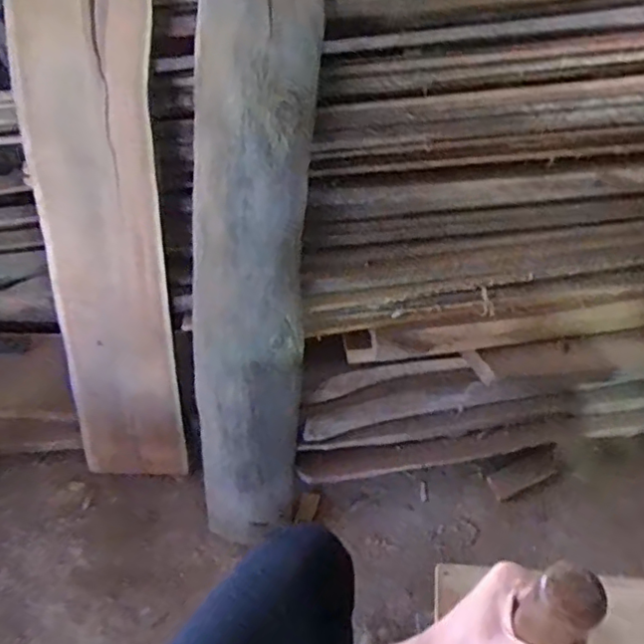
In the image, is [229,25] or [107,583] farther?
[107,583]

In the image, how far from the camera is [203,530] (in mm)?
1294

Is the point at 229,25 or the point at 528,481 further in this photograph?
the point at 528,481

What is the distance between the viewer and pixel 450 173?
121.5 centimetres

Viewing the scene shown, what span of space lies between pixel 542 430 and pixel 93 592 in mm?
997

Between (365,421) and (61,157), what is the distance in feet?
2.52

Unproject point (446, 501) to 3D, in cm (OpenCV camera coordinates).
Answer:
(27.3, 39.2, 129.5)

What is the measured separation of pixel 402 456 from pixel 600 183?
27.21 inches

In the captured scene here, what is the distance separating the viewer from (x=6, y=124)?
50.69 inches

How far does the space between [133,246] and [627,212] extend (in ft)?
3.24

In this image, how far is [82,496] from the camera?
1377 mm

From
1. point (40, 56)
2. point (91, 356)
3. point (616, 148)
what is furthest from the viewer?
point (91, 356)

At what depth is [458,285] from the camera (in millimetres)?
1245

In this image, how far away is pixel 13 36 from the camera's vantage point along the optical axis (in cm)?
104.8

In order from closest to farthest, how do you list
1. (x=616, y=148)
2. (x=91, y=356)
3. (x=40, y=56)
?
(x=40, y=56) < (x=616, y=148) < (x=91, y=356)

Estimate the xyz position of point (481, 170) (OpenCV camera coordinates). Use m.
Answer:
(0.321, -0.303, 1.207)

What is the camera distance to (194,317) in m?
1.18

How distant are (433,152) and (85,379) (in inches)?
34.50

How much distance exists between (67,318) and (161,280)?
0.23 meters

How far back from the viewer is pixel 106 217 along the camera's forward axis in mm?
1168

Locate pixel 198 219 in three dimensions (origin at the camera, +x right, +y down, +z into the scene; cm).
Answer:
(-22.9, -19.1, 115.0)

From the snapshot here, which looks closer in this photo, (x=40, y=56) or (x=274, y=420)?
(x=40, y=56)

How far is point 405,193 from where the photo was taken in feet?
3.99
